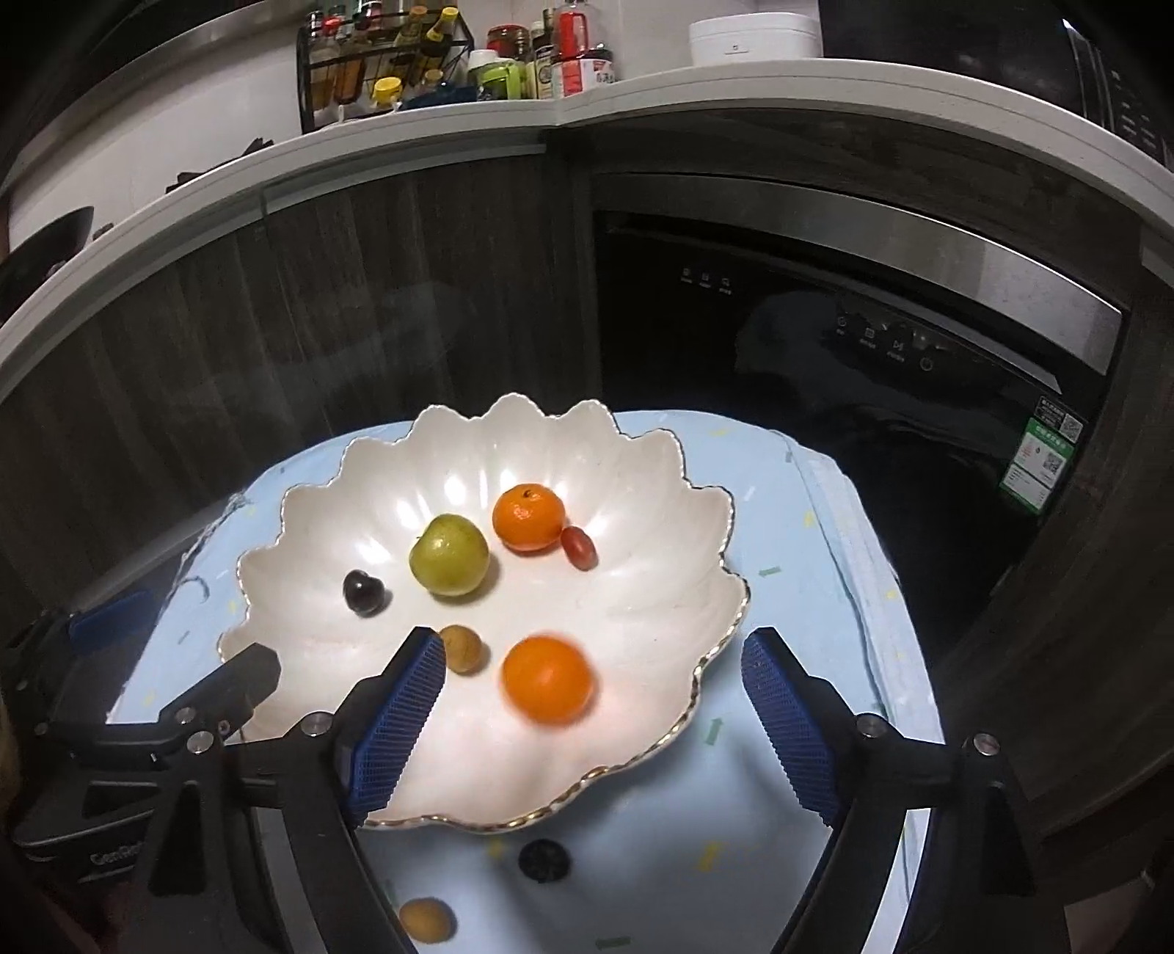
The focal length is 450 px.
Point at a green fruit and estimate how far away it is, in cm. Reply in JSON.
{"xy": [447, 555], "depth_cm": 24.3}
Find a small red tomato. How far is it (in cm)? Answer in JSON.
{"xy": [577, 549], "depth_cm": 27.3}
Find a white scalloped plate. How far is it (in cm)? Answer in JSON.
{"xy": [660, 470], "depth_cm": 26.7}
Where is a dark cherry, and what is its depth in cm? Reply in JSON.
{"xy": [365, 591], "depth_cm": 25.0}
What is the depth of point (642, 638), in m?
0.23
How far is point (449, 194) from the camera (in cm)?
43.1
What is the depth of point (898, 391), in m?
0.30
